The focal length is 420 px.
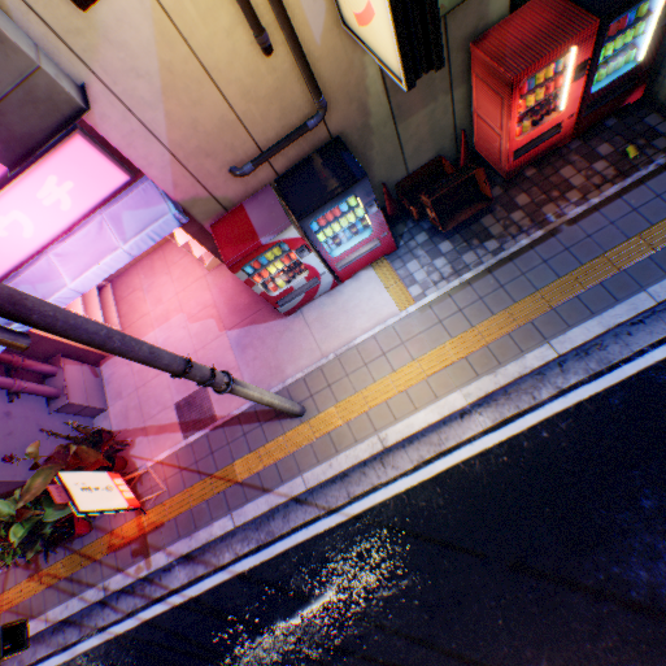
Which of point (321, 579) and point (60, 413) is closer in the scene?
point (321, 579)

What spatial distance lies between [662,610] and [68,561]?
29.5 feet

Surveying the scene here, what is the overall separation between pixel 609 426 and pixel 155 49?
6971mm

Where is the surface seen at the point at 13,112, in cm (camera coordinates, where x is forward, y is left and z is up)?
(342, 286, 197)

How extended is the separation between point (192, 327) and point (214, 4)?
18.4 feet

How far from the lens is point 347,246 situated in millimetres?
6696

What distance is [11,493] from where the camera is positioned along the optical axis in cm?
658

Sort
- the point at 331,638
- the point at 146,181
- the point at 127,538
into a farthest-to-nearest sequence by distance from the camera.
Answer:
the point at 127,538 → the point at 331,638 → the point at 146,181

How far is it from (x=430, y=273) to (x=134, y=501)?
6.16 m

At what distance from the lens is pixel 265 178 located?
590cm

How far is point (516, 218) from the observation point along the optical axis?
6830 millimetres

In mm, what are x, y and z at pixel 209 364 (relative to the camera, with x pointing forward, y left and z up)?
(7832, 2392, -592)

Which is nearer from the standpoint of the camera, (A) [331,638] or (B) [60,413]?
(A) [331,638]

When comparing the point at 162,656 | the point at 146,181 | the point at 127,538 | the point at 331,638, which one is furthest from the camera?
the point at 127,538

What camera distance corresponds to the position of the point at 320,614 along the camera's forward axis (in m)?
6.15

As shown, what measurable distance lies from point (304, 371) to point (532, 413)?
11.4 feet

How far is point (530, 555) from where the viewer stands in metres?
5.63

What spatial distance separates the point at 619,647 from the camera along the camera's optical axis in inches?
202

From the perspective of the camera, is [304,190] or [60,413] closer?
[304,190]

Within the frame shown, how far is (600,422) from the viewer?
5.83m

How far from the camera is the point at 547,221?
6.66m

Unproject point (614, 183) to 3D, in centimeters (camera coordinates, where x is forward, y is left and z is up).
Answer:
(652, -419, 225)

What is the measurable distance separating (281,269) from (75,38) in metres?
3.71
